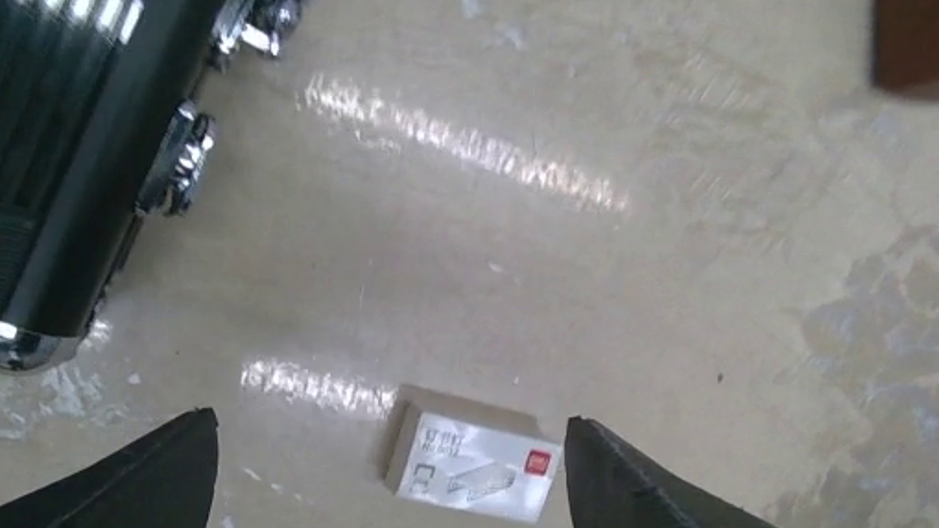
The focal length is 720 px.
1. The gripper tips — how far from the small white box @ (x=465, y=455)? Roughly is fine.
97 mm
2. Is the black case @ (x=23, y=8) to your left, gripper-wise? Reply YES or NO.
YES
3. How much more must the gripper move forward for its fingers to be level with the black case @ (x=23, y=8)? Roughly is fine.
58 mm
